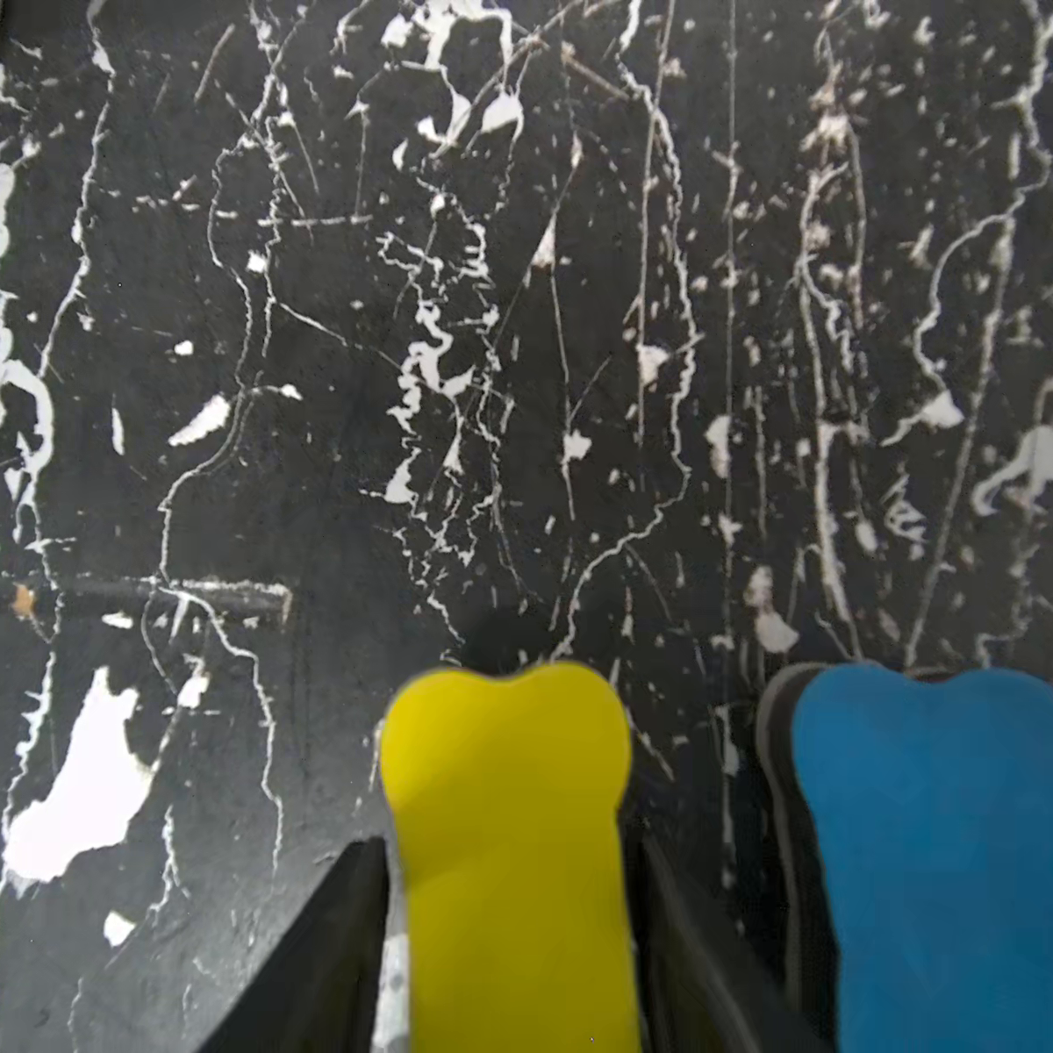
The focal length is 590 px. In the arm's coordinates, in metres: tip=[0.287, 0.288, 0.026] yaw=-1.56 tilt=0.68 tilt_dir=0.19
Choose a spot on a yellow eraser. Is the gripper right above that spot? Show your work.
Yellow eraser: at (507, 776)
Spot straight below the gripper: (516, 870)
Gap right in the picture: about 0.000 m
Gap up in the picture: about 0.015 m
Picture right, in the arm's axes = (cos(yaw), sin(yaw)) = (cos(-1.56), sin(-1.56)) = (0.011, -1.000)
Picture up, in the arm's axes = (-sin(yaw), cos(yaw)) = (1.000, 0.011)
Move = gap right * picture right + gap up * picture up = 0.000 * (0.011, -1.000) + 0.015 * (1.000, 0.011) = (0.015, 0.000) m
Goal = tip + move = (0.287, 0.288) + (0.015, 0.000) = (0.302, 0.288) m
Distance to move = sqrt(0.015^2 + 0.000^2) = 0.015 m
Lined up (within 0.02 m)? 0.015 < 0.02, so yes
